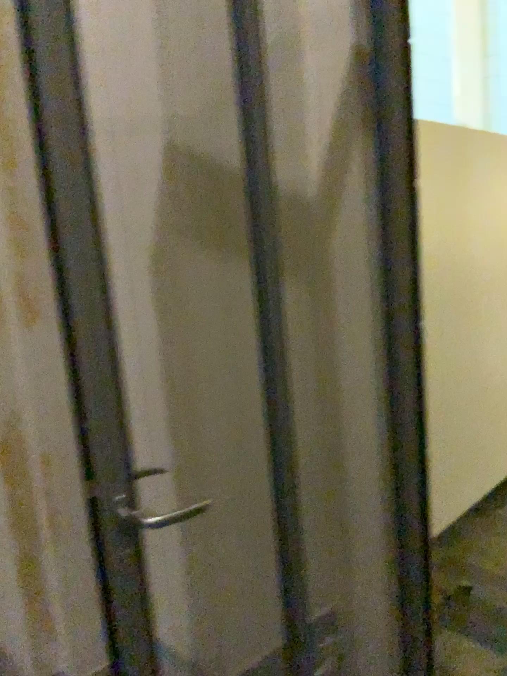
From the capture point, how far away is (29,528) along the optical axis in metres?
1.51

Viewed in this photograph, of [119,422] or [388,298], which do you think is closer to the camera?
[119,422]

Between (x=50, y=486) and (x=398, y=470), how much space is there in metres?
0.91

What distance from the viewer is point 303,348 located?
1641mm

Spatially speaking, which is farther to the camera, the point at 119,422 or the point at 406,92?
the point at 406,92

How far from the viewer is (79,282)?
97 cm

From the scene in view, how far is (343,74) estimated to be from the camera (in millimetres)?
1451

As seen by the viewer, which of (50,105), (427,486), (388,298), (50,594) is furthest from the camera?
(427,486)

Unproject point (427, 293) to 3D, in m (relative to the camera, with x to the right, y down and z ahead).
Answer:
(0.77, -0.19, 2.52)

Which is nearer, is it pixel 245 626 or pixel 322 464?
pixel 245 626

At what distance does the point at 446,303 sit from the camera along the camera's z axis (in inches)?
100

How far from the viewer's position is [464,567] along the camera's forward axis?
2.51 meters

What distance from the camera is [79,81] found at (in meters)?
1.02

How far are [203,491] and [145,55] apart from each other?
1.04 meters

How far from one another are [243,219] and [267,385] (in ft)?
1.55

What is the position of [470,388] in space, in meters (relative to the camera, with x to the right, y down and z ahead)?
(0.99, 0.24, 2.60)

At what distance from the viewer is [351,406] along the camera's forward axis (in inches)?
63.3

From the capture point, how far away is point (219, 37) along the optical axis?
1.37 metres

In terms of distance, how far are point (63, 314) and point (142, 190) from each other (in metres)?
0.46

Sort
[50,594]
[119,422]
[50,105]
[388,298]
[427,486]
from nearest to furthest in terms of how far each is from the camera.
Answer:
[50,105] < [119,422] < [388,298] < [50,594] < [427,486]

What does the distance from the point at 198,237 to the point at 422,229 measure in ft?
4.66

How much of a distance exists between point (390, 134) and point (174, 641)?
1464mm

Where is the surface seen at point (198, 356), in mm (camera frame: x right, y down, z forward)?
(-138, 50, 1388)
